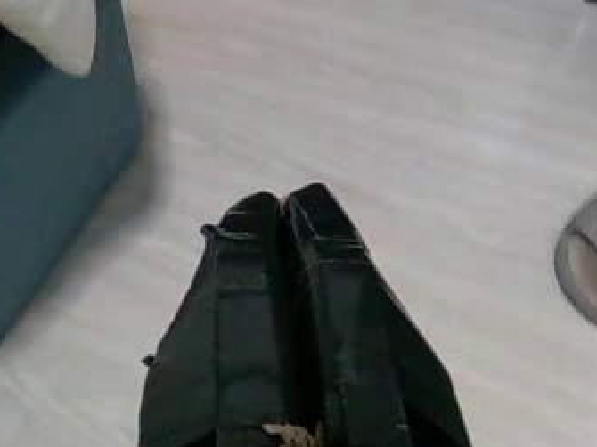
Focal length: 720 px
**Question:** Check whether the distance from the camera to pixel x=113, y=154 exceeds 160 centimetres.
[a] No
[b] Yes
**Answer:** a

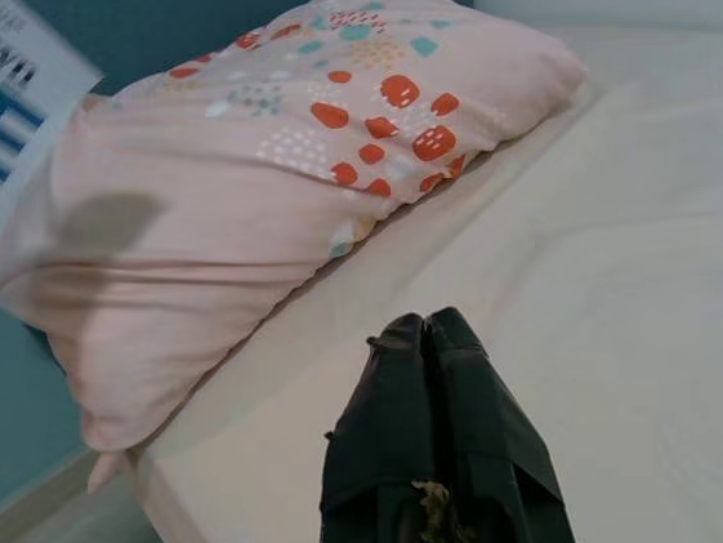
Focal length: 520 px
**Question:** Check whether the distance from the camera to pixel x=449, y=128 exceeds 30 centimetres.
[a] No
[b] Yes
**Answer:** b

